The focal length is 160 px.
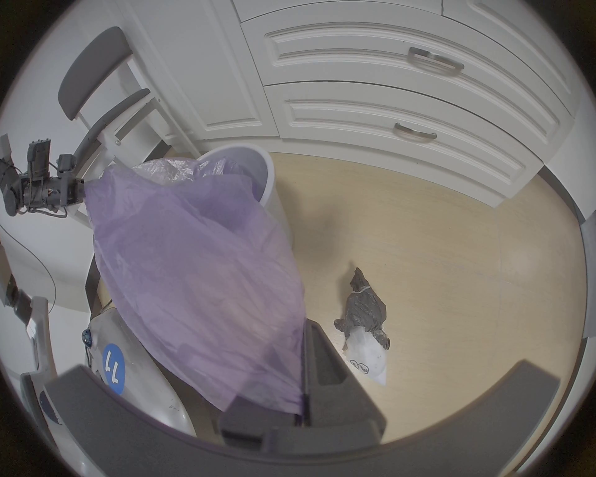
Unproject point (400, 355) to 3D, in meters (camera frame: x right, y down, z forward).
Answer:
(0.232, 0.262, 0.276)

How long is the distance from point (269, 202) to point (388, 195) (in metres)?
0.385

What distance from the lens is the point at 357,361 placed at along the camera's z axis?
24.8 cm

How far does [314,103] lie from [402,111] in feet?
0.717

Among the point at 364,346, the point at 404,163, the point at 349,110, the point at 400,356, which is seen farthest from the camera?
the point at 404,163

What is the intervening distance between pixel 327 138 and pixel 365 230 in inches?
11.50

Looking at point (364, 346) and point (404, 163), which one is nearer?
point (364, 346)

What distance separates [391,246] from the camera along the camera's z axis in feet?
1.226

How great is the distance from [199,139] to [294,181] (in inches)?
21.54

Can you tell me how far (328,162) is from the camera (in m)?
0.512

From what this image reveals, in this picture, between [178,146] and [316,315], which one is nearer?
[316,315]

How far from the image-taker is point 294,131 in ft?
1.470

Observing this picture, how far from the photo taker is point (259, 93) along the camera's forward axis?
0.350 m

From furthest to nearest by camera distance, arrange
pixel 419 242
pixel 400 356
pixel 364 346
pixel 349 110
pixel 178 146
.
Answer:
1. pixel 178 146
2. pixel 419 242
3. pixel 349 110
4. pixel 400 356
5. pixel 364 346

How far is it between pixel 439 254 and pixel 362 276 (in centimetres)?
25.5

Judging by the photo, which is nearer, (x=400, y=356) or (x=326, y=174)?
(x=400, y=356)

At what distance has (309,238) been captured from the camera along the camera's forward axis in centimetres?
42.4

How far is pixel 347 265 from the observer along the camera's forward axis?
0.379 m

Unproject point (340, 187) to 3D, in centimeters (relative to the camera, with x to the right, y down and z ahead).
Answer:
(12.9, -15.6, 46.6)

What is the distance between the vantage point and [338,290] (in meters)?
0.362

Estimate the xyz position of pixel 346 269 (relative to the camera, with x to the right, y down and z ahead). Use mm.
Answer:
(117, 73, 376)

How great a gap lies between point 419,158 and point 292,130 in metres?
0.387

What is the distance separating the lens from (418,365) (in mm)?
254
